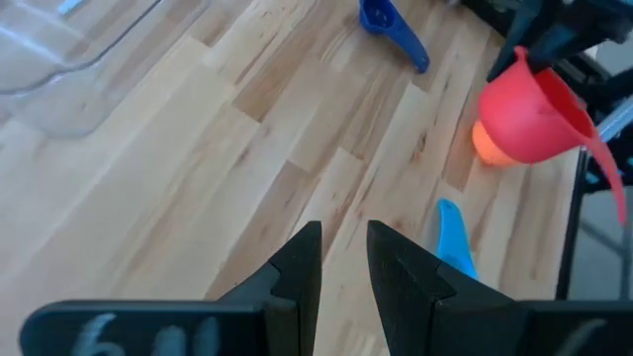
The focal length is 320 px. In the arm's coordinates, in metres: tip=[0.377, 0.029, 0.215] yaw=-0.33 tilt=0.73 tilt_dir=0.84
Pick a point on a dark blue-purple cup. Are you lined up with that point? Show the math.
Dark blue-purple cup: pixel (390, 28)
Going straight down, the gripper lands at: (254, 267)
Gap right in the image ≈ 0.154 m
Gap up in the image ≈ 0.309 m
Image right, in the arm's axes = (cos(yaw), sin(yaw)) = (cos(-0.33), sin(-0.33)) = (0.946, -0.324)
Image up, in the arm's axes = (-sin(yaw), cos(yaw)) = (0.324, 0.946)
Move = gap right × image right + gap up × image up = 0.154 × (0.946, -0.324) + 0.309 × (0.324, 0.946) = (0.246, 0.242) m
New position = tip + move = (0.377, 0.029) + (0.246, 0.242) = (0.623, 0.271) m
Distance to move = √(0.246² + 0.242²) = 0.345 m
Lined up (within 0.02 m)? 0.345 ≥ 0.02, so no
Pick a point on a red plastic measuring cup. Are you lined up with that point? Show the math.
Red plastic measuring cup: pixel (530, 112)
Going straight down, the gripper lands at: (254, 267)
Gap right in the image ≈ 0.154 m
Gap up in the image ≈ 0.096 m
Image right, in the arm's axes = (cos(yaw), sin(yaw)) = (cos(-0.33), sin(-0.33)) = (0.946, -0.324)
Image up, in the arm's axes = (-sin(yaw), cos(yaw)) = (0.324, 0.946)
Move = gap right × image right + gap up × image up = 0.154 × (0.946, -0.324) + 0.096 × (0.324, 0.946) = (0.177, 0.041) m
New position = tip + move = (0.377, 0.029) + (0.177, 0.041) = (0.554, 0.070) m
Distance to move = √(0.177² + 0.041²) = 0.182 m
Lined up (within 0.02 m)? 0.182 ≥ 0.02, so no
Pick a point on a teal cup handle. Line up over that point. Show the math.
Teal cup handle: pixel (454, 238)
Going straight down, the gripper lands at: (254, 267)
Gap right in the image ≈ 0.224 m
Gap up in the image ≈ 0.034 m
Image right, in the arm's axes = (cos(yaw), sin(yaw)) = (cos(-0.33), sin(-0.33)) = (0.946, -0.324)
Image up, in the arm's axes = (-sin(yaw), cos(yaw)) = (0.324, 0.946)
Move = gap right × image right + gap up × image up = 0.224 × (0.946, -0.324) + 0.034 × (0.324, 0.946) = (0.223, -0.040) m
New position = tip + move = (0.377, 0.029) + (0.223, -0.040) = (0.600, -0.011) m
Distance to move = √(0.223² + (-0.040)²) = 0.227 m
Lined up already (within 0.02 m)? 0.227 ≥ 0.02, so no
